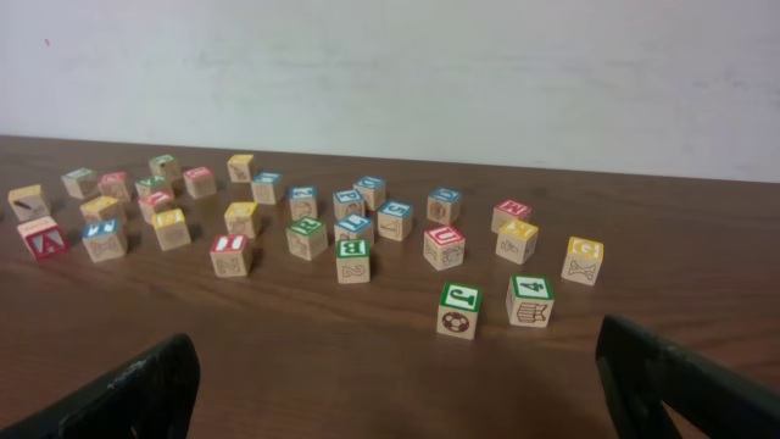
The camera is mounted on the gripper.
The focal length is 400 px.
Question: distance left right from fingers to the yellow-topped cube @ <241, 215>, in inches?
Answer: left 6.2 inches

Question: distance left right from fingers to the yellow block @ <589, 249>, in inches?
Answer: right 7.4 inches

Question: Would the hand remain short of the yellow-topped cube @ <241, 215> following a 20 inches forward move along its axis?
Answer: no

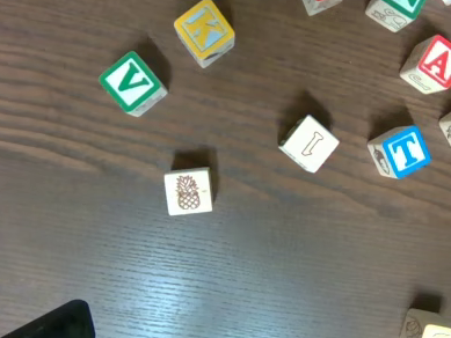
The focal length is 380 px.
Question: distance left right from fingers to the pineapple block @ <189, 181>, in inches?
Answer: left 2.2 inches

Question: distance left right from fingers to the yellow-topped cube @ <204, 30>, in inches?
Answer: left 1.7 inches

Question: Would the hand remain short of the pineapple block @ <189, 181> following a 4 inches forward move along its axis?
Answer: yes

